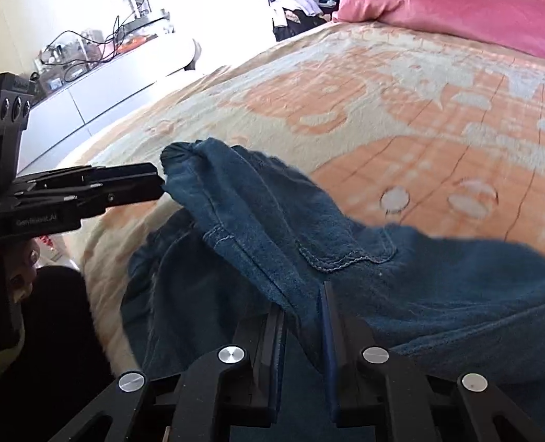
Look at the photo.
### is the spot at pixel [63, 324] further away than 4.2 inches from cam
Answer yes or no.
Yes

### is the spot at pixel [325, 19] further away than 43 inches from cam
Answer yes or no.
Yes

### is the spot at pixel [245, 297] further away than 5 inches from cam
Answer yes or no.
Yes

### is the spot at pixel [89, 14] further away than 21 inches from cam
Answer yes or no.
Yes

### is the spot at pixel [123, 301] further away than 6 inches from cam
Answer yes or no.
Yes

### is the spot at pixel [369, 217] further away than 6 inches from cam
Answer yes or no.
Yes

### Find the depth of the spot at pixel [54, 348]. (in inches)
Estimated at 8.8 inches.

